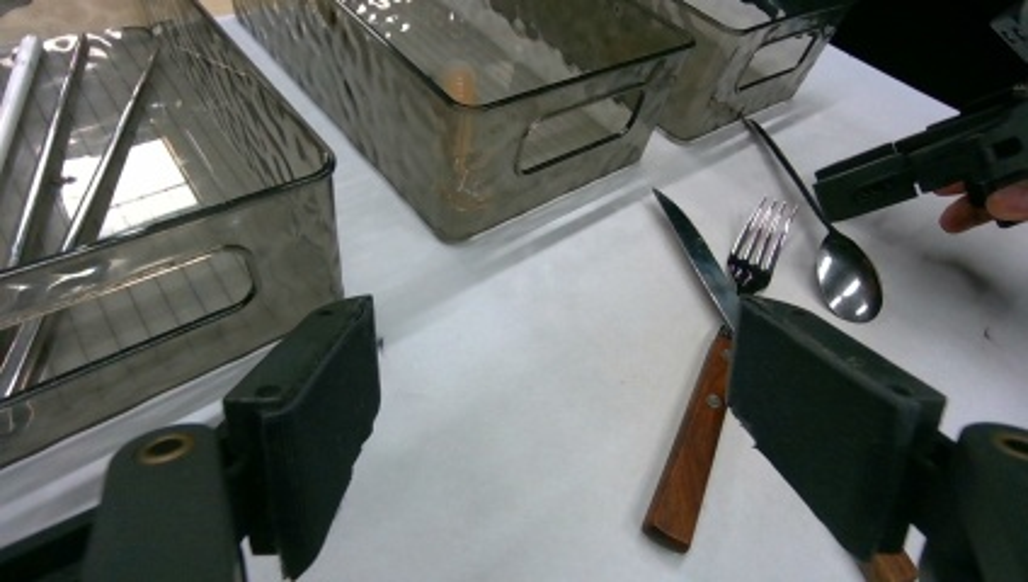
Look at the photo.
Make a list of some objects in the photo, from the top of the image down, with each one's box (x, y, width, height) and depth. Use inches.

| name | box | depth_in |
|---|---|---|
| clear gray plastic bin | [235, 0, 456, 240] | 7.9 |
| clear gray plastic bin | [0, 0, 342, 466] | 6.1 |
| clear gray plastic bin | [635, 0, 218, 141] | 12.4 |
| silver metal utensil | [7, 34, 80, 233] | 9.7 |
| silver metal spoon | [742, 119, 141, 204] | 11.0 |
| silver metal utensil | [727, 199, 71, 94] | 11.5 |
| knife with wooden handle | [642, 325, 90, 228] | 7.2 |

